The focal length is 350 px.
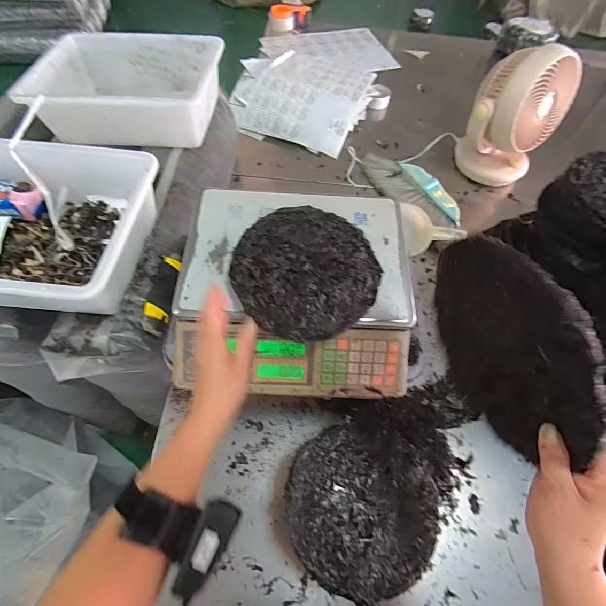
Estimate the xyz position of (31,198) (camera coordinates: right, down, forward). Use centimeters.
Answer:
(-46.9, -18.0, 59.7)

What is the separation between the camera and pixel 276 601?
517 mm

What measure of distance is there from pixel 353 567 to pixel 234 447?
27.4 cm

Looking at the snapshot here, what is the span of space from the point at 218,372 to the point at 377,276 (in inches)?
9.93

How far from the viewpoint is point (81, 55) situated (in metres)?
0.82

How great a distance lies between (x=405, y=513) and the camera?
0.46 m

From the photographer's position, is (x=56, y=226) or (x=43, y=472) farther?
(x=43, y=472)

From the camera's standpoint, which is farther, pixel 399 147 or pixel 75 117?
pixel 399 147

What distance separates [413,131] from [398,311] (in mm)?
923

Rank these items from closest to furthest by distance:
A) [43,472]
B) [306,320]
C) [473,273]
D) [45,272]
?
[473,273] < [306,320] < [45,272] < [43,472]

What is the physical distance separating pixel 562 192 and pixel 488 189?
45.1cm

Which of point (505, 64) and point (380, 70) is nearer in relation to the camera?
point (505, 64)

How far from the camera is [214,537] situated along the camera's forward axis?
28.6 centimetres

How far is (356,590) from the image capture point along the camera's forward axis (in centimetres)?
42.3

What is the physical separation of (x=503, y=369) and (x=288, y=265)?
0.28m

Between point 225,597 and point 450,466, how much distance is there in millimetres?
424

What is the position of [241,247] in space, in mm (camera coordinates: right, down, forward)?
(-85, -76, 476)

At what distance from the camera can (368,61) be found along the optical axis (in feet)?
4.41

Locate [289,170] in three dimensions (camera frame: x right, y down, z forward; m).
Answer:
(-0.038, -0.387, 1.011)

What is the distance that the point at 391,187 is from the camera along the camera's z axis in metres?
0.96

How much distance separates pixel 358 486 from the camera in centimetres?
47.6

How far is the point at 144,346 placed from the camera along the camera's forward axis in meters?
0.55

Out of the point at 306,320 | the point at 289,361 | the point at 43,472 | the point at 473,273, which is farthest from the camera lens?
the point at 43,472
